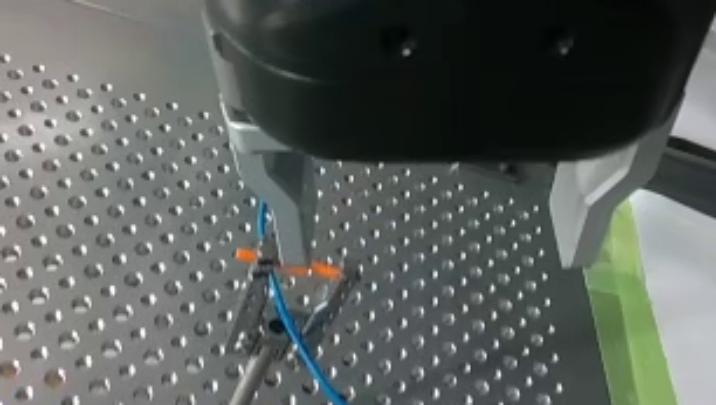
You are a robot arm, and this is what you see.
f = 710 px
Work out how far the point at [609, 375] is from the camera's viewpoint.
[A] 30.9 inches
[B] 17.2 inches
[B]
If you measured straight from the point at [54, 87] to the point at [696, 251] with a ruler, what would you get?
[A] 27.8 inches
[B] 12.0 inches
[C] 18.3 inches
[C]
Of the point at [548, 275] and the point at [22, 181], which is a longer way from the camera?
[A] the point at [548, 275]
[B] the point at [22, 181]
[A]
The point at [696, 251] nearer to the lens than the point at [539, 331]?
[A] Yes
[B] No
[B]
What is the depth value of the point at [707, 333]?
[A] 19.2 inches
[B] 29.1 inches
[A]
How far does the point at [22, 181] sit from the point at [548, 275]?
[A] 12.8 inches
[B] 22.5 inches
[A]
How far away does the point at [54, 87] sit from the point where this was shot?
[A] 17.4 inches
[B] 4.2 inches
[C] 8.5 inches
[A]
